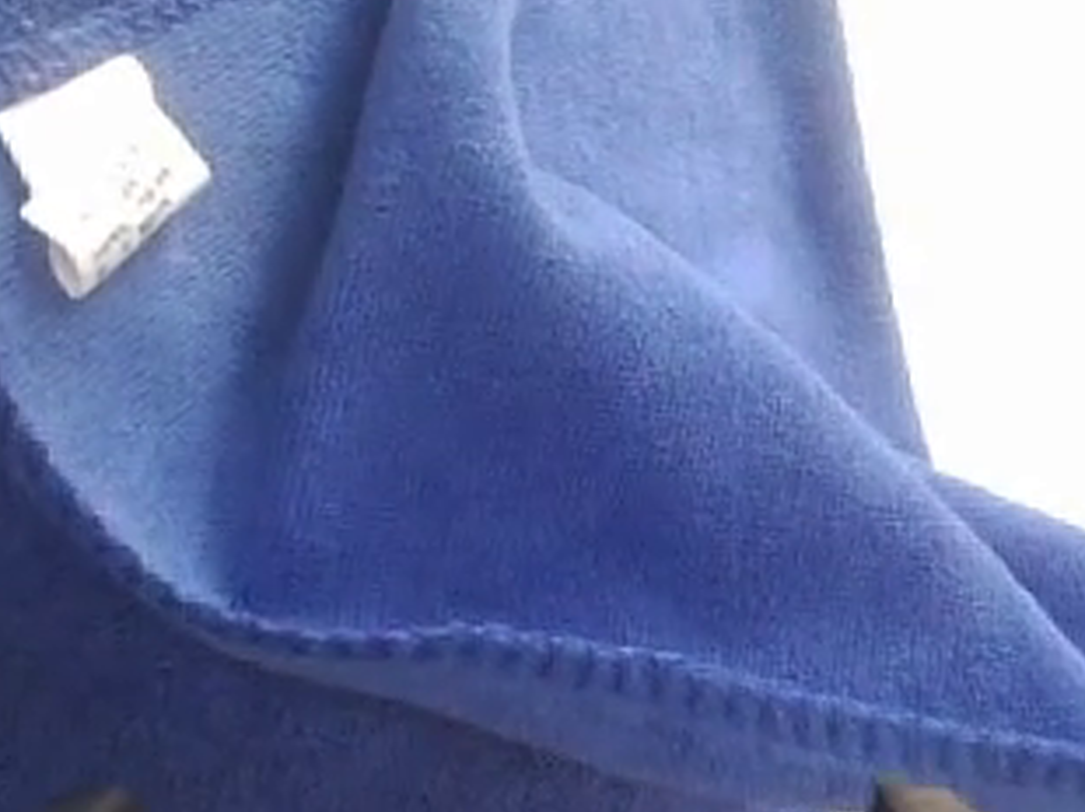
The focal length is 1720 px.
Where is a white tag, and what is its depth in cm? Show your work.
Pixel: (110, 166)
Endpoints: (60, 88), (142, 243)
Size in pixels = sqrt((142 - 60)^2 + (243 - 88)^2) = 175 px
Real size ≈ 1.8 cm
Distance from the camera = focal length * real size / size in pixels = 1720 * 1.8 / 175 = 17.7 cm
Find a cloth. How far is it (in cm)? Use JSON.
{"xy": [467, 530], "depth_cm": 20.5}
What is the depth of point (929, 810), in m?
0.110
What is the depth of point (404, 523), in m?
0.205
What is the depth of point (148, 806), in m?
0.193
